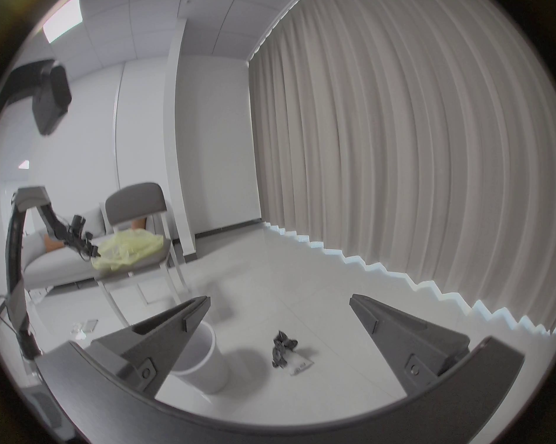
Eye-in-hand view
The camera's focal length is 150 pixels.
The range from the camera to the spot at (x=190, y=171) is 1.89 meters.
Relative to the camera, the spot at (x=204, y=281) sits at a depth of 1.09 meters.
In camera coordinates, the spot at (x=196, y=159) has a depth of 1.91 meters.
